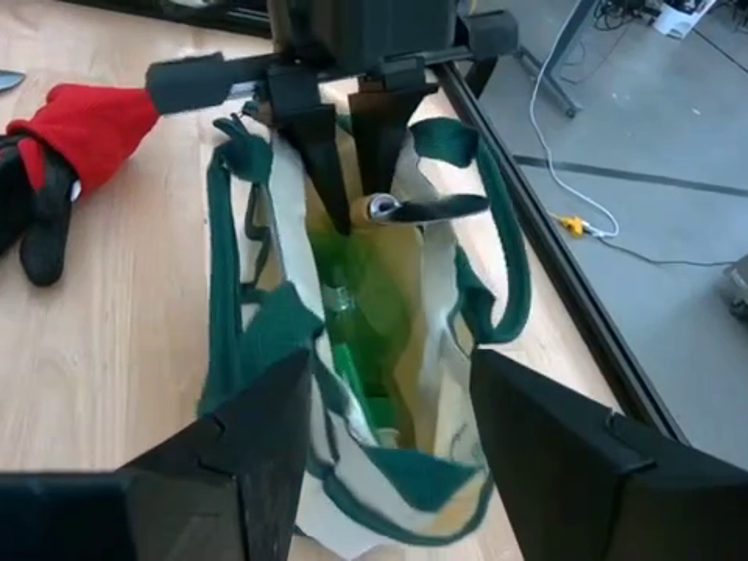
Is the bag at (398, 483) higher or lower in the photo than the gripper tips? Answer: lower
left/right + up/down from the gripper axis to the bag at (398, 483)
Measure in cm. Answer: 0.6cm right, 5.3cm down
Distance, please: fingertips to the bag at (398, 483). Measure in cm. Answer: 5.8cm
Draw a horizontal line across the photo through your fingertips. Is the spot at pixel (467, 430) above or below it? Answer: below
